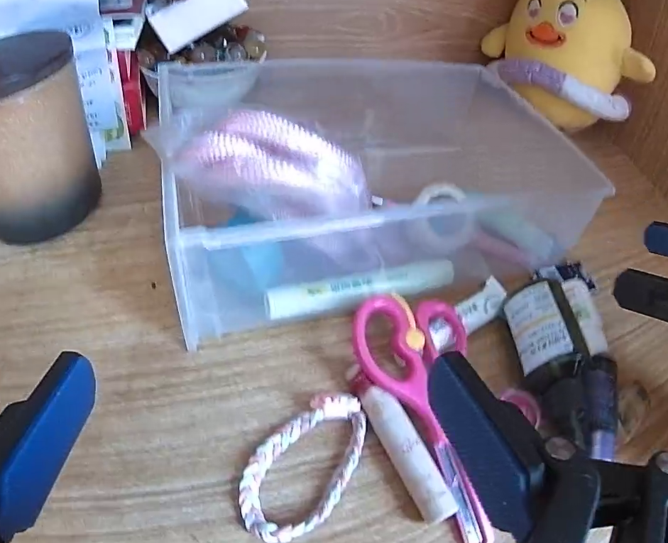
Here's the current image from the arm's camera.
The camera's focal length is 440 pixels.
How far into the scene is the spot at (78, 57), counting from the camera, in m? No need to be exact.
About 0.23m
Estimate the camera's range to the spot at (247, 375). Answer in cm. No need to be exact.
About 20cm
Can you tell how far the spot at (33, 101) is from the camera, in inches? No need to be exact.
About 7in
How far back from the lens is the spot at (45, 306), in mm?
About 202mm
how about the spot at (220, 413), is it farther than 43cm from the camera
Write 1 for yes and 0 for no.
0
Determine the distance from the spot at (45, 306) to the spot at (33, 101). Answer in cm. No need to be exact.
About 11cm
